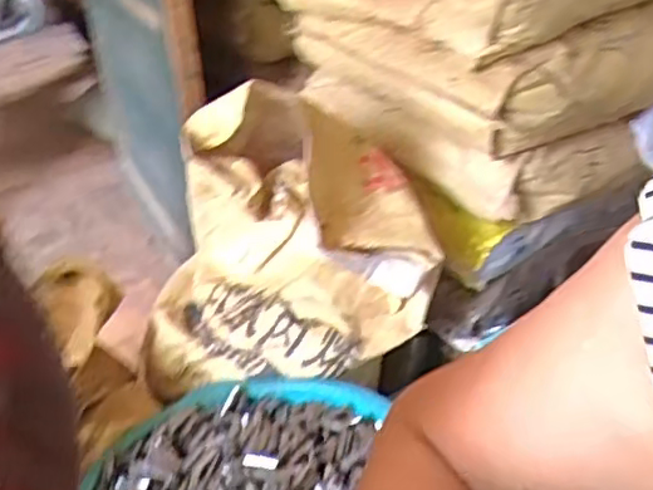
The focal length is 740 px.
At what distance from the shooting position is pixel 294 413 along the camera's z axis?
33.55 inches

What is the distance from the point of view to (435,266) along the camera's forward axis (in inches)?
34.70

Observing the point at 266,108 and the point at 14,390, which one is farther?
the point at 266,108

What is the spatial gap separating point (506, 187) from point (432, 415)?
1.942 feet

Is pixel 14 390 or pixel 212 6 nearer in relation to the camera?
pixel 14 390

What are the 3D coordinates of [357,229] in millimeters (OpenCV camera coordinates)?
(36, -18, 864)

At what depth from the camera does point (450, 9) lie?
2.817ft

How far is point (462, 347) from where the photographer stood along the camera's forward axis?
40.74 inches

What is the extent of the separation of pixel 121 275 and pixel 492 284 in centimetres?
84.7

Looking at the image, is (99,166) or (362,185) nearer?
(362,185)

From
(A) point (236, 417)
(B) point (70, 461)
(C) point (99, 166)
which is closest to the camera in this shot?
(B) point (70, 461)

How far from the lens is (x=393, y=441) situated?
0.37 meters

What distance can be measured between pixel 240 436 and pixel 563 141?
523 millimetres

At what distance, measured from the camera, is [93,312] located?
934mm

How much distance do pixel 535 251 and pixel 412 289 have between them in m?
0.24

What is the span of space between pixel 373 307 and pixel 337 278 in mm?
59

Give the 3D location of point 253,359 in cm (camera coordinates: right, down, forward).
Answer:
(-9.2, 14.3, 91.7)

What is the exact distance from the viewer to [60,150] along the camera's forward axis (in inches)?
80.95

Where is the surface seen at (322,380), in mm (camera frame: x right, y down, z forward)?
(-6, 165, 905)

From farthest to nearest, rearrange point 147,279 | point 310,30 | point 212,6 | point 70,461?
point 147,279 > point 212,6 > point 310,30 > point 70,461

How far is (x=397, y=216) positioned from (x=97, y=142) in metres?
1.47

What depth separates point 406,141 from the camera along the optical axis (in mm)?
1039

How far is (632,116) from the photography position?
0.99 metres
